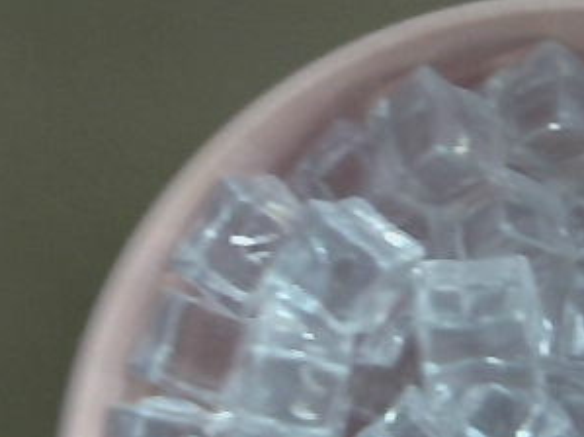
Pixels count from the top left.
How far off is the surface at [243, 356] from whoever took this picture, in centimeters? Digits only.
20
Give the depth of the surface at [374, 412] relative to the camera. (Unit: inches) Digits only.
8
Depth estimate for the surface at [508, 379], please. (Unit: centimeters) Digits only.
20
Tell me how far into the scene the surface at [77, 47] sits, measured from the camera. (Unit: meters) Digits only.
0.28
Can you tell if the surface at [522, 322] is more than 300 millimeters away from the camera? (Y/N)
N
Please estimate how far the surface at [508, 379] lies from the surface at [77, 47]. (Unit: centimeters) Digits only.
16
